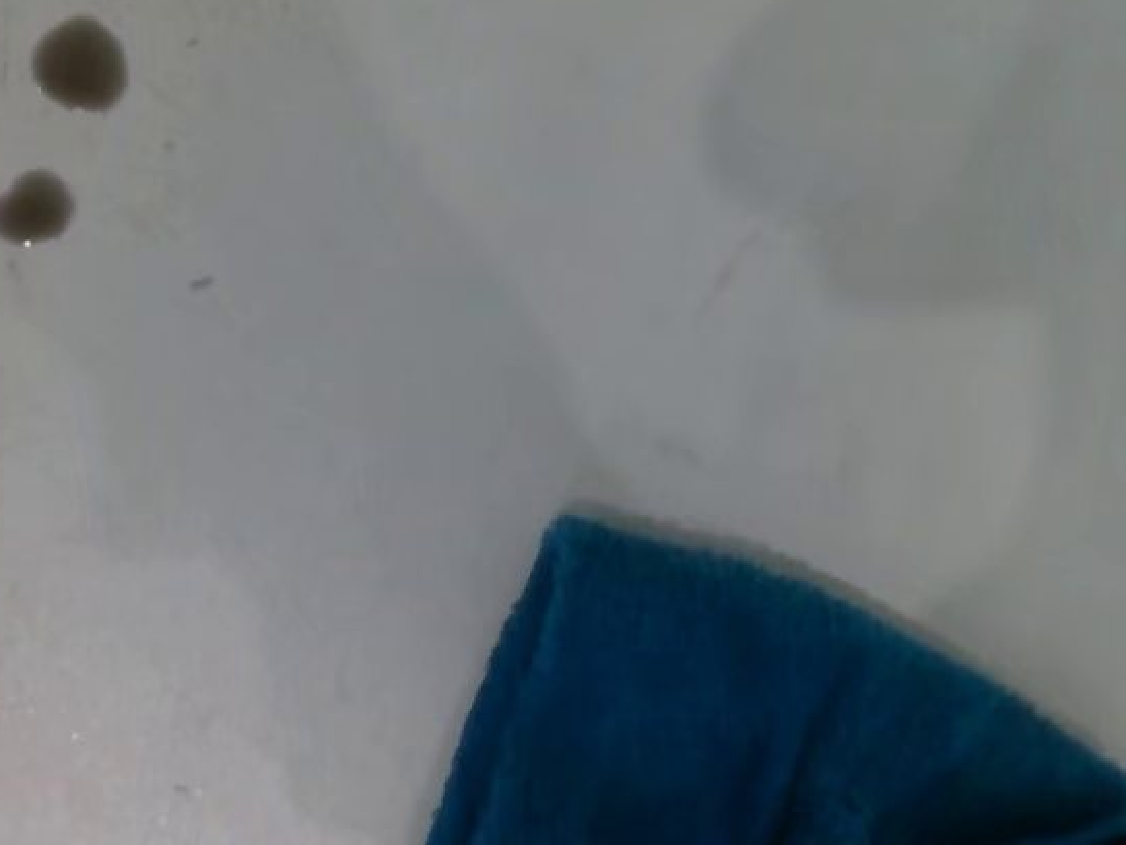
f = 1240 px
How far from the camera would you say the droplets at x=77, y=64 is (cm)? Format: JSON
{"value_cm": 19.8}
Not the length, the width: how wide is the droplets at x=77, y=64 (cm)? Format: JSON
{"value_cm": 1.5}
